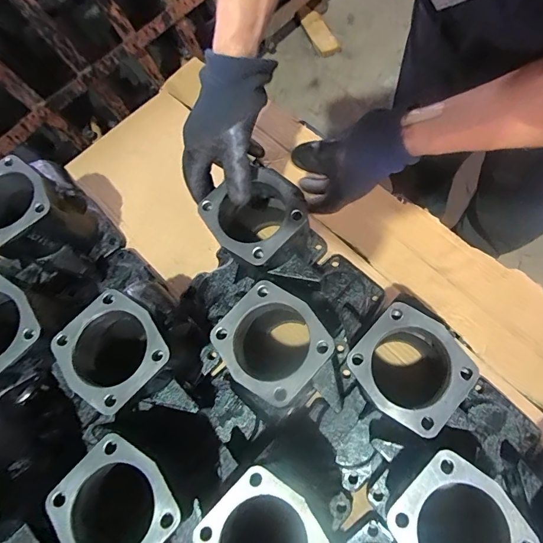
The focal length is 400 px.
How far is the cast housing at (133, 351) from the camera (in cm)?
43.6
